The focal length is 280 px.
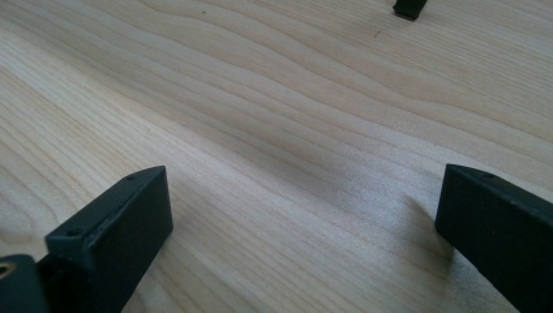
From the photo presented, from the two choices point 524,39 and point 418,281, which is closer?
point 418,281

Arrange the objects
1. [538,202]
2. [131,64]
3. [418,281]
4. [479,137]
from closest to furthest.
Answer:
[538,202] → [418,281] → [479,137] → [131,64]

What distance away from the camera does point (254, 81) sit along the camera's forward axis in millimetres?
142

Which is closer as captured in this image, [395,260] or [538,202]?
[538,202]

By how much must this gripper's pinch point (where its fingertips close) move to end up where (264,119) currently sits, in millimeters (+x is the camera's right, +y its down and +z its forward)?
(-14, -24, 19)

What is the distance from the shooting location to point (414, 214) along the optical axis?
0.108 metres

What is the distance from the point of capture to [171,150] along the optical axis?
12.6cm

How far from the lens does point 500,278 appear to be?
2.62 inches

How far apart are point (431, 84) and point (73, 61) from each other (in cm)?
19.0

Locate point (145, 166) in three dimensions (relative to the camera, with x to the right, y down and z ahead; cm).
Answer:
(-5.7, 0.4, 12.3)

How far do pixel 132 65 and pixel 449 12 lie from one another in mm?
178

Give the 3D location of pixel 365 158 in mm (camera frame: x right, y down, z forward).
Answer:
(38, 1, 120)

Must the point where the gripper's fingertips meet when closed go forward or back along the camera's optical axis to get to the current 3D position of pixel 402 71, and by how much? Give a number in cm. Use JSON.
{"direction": "forward", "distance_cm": 2.8}

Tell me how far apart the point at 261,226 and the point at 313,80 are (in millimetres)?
76

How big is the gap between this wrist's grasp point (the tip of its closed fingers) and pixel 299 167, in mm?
7

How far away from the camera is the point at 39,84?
0.151m

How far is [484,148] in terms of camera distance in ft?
0.392

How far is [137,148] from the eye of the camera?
0.419 ft

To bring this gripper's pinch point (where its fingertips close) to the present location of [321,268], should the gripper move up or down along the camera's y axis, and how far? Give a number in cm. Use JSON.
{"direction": "down", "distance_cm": 3.3}

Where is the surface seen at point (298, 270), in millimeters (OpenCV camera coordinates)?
(8, 40, 101)

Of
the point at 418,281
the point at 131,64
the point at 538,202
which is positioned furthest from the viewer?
the point at 131,64

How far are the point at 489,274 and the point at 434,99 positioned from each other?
8.6 cm

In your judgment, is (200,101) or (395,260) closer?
(395,260)

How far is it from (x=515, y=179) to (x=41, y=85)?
0.753 ft

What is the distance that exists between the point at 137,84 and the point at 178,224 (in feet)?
0.264

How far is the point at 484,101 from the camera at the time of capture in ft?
0.428

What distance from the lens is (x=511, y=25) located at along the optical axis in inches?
6.02
